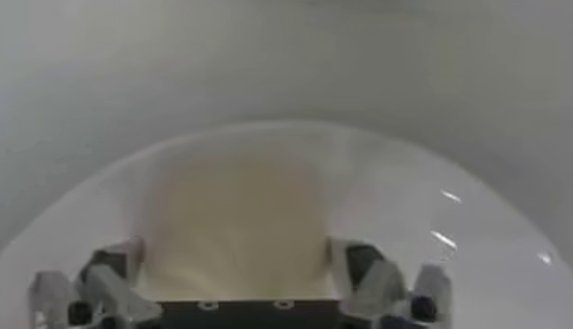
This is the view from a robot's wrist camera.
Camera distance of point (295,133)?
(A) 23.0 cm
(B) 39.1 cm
A
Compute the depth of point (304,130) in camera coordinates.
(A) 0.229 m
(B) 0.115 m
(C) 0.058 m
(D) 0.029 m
A
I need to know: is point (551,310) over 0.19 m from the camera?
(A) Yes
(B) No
A
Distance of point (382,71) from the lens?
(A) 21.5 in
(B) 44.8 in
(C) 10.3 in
C
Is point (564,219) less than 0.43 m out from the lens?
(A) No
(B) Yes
B
